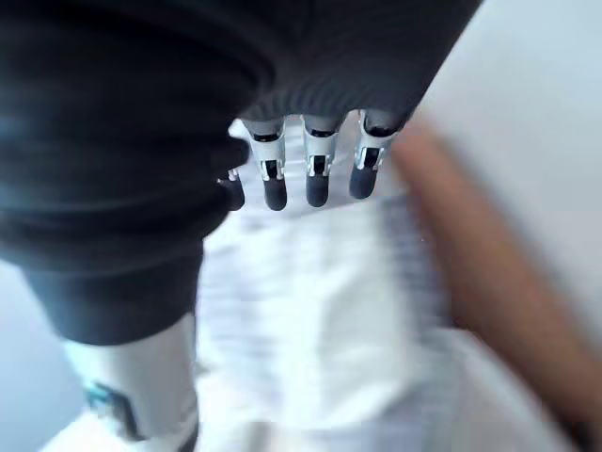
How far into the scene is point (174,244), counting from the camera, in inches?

The camera sees point (174,244) at a depth of 2.7 in.

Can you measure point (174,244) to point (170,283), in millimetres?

Between point (174,244) and point (170,283), the distance is 13 mm.

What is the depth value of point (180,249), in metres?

From where the picture was taken, point (180,249) is about 0.069 m away.

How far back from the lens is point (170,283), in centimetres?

Relative to the camera, point (170,283) sits at a depth of 7.5 cm.

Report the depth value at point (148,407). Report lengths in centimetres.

Point (148,407) is at a depth of 9.4 cm.

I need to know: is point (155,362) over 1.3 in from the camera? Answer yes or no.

yes

